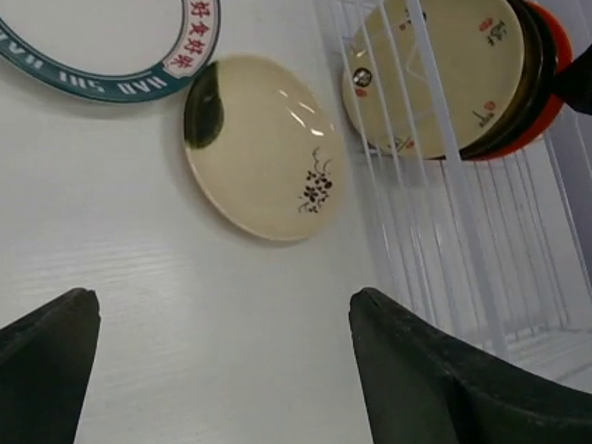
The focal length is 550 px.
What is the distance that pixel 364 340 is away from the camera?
0.139m

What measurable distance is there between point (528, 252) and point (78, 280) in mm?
522

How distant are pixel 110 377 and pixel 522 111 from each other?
0.370 m

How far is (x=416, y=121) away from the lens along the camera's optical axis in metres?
0.477

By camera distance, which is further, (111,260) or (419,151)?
(419,151)

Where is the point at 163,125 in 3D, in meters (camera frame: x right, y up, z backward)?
(-0.093, 0.068, -0.382)

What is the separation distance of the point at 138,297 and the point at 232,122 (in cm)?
15.7

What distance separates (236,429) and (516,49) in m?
0.347

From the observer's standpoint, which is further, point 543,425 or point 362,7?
point 362,7

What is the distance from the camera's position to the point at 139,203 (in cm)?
35.5

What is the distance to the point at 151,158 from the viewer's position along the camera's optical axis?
1.213 ft

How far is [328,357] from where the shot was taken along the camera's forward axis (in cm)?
42.5

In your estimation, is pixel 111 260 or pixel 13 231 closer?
pixel 13 231

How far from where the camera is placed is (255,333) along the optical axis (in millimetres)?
387

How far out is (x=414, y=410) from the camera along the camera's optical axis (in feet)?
0.325

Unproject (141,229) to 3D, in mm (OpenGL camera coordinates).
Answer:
(-101, -5, -351)

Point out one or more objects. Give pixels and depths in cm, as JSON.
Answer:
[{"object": "rack", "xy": [522, 257], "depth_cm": 64.5}, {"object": "cream plate", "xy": [262, 145], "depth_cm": 43.5}]

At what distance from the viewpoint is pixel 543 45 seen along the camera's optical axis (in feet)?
1.519
